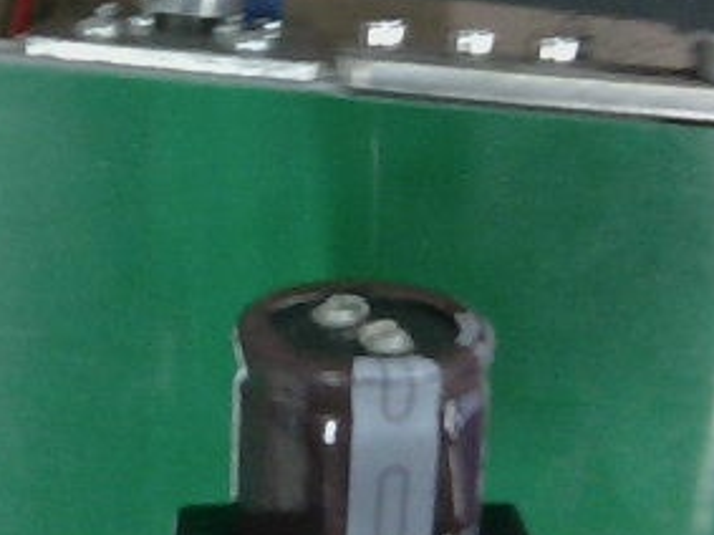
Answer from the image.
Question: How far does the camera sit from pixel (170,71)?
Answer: approximately 16.6 centimeters

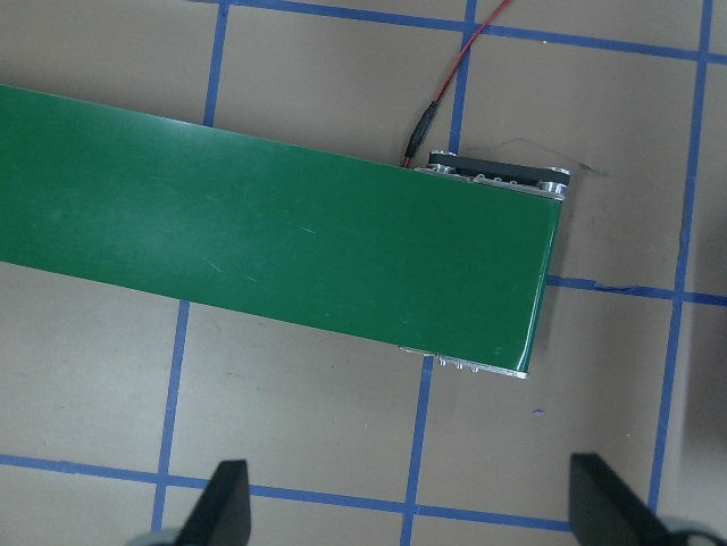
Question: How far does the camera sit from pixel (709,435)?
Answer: approximately 52.3 centimeters

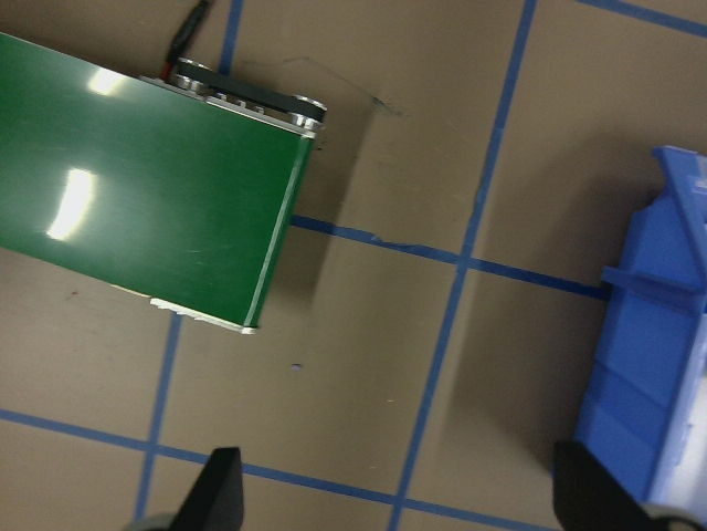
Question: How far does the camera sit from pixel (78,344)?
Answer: approximately 46.5 centimeters

